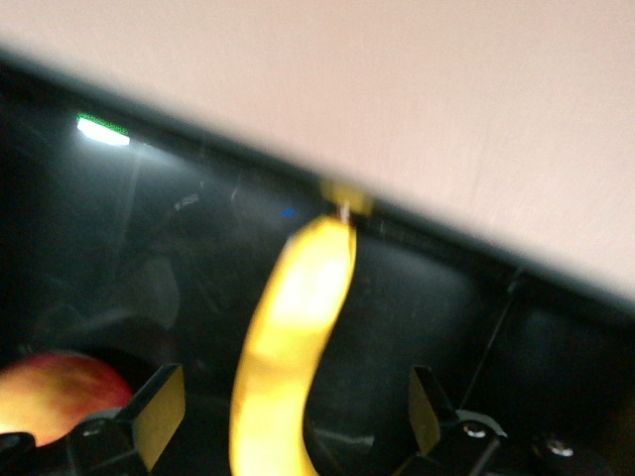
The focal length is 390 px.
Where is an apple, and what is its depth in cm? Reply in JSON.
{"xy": [54, 392], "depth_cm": 16.6}
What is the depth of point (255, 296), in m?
0.217
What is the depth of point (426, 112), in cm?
20.9
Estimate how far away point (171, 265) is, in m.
0.213
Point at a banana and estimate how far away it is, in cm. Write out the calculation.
Location: (293, 337)
Edge pixels: (248, 329), (326, 343)
Span in the image = √((326 - 248)² + (343 - 329)²) = 79 px
Actual span ≈ 3.9 cm
Distance from the camera = focal length · actual span / span in the image = 390 · 3.9 / 79 = 19.3 cm
